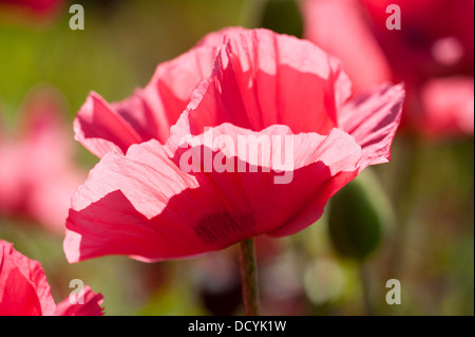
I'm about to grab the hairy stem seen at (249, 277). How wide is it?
0.6 cm
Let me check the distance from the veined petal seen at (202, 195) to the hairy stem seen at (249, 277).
3.7 cm
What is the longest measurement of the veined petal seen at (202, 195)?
10.3 cm
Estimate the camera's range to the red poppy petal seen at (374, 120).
43.2 cm
